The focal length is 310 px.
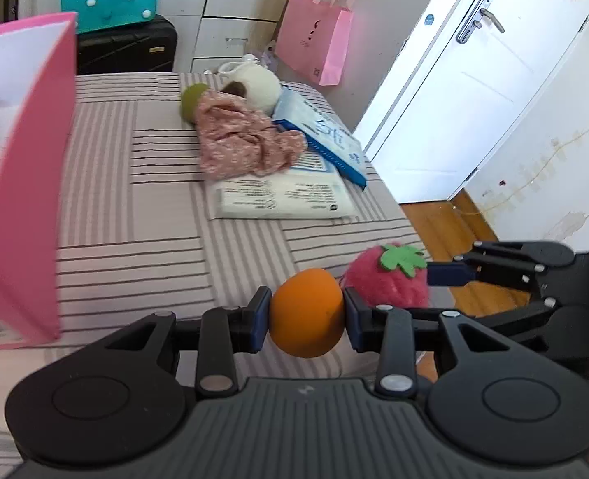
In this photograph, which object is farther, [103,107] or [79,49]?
[79,49]

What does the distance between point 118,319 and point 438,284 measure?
22.2 cm

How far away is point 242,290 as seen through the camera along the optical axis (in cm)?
22.1

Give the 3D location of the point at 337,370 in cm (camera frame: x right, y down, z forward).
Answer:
(3.0, 9.5, 20.7)

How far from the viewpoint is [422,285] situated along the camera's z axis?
17.5 cm

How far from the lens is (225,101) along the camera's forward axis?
0.228 metres

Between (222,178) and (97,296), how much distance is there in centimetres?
13.8

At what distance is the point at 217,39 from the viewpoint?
3.291ft

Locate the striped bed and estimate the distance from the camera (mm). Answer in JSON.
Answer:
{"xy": [138, 224], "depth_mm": 218}

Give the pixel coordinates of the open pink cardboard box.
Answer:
(27,199)

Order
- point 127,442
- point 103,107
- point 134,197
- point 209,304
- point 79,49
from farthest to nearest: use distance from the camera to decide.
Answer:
1. point 79,49
2. point 103,107
3. point 134,197
4. point 209,304
5. point 127,442

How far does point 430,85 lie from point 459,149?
0.514 metres

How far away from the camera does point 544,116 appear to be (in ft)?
3.399

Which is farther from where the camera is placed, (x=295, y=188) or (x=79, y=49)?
(x=79, y=49)

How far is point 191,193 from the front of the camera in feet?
0.830

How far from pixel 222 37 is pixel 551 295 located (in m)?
1.286

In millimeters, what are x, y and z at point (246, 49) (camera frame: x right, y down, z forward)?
(-210, -800, 1115)

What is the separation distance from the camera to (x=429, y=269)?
7.97 inches

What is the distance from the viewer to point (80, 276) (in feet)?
0.580
